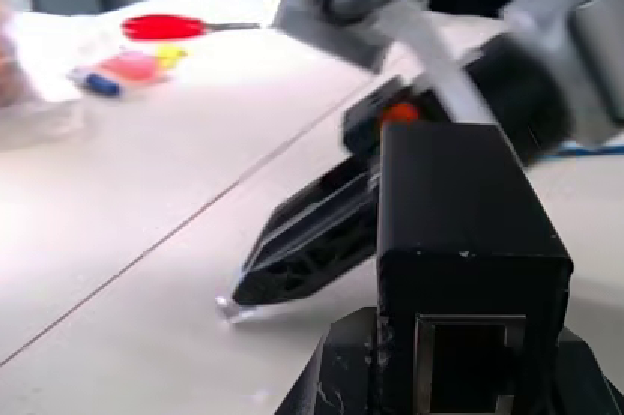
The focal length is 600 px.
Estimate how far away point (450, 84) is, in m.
0.182
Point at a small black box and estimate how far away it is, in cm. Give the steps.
Location: (475, 266)
Edges: (378, 362), (552, 362)
Span in pixels = 552 - 378 = 174 px
Actual span ~ 2.0 cm
Depth = focal length * actual span / span in pixels = 600 * 2.0 / 174 = 6.9 cm
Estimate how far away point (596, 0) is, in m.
0.176
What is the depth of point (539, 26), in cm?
18.8
